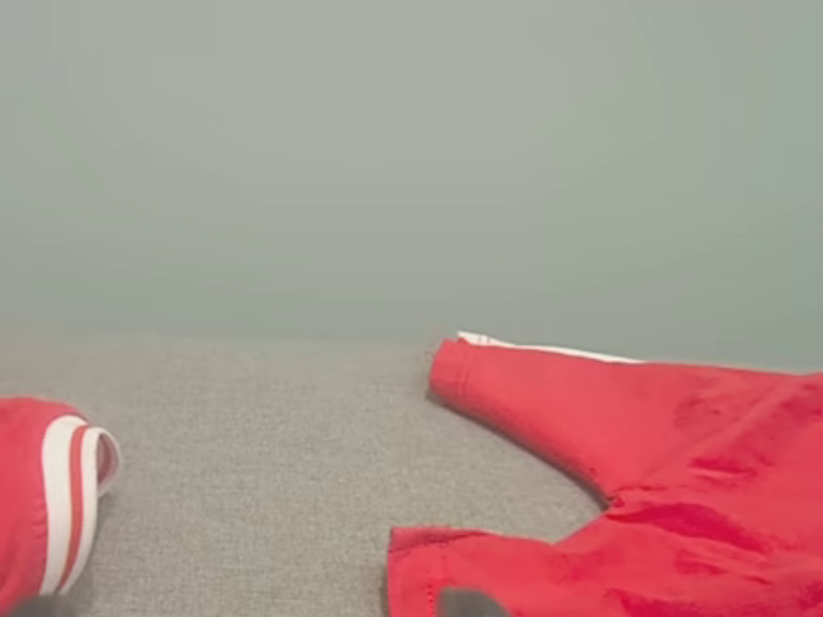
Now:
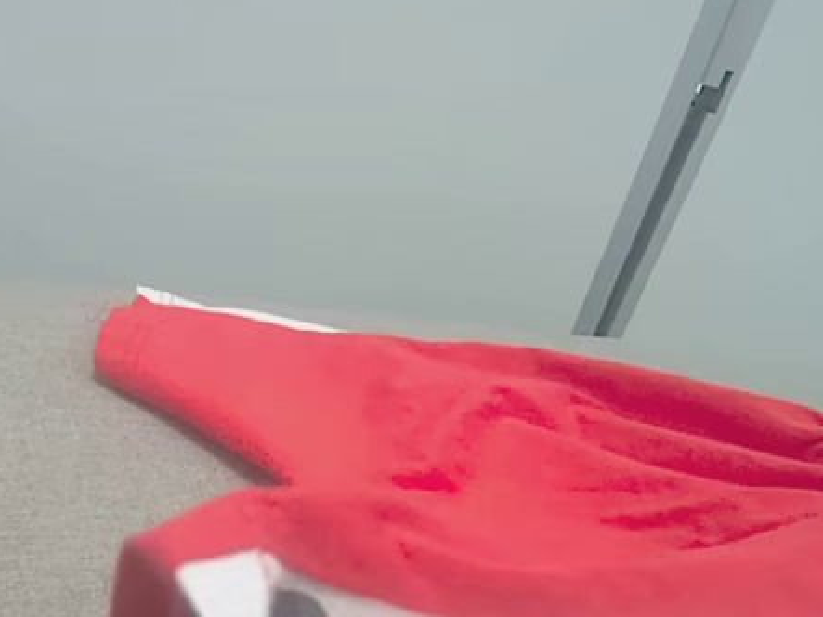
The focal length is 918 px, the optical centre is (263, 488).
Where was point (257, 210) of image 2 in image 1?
[566, 265]
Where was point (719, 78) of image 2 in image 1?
out of view
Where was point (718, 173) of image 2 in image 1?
out of view
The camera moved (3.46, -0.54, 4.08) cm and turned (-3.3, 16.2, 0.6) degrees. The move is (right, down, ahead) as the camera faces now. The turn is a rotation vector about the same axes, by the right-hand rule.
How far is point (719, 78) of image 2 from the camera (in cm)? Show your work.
Match in image 1: out of view, so can't triangulate
Estimated depth: about 79.0 cm
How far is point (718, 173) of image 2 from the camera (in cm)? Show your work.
Match in image 1: out of view, so can't triangulate
Estimated depth: about 84.2 cm
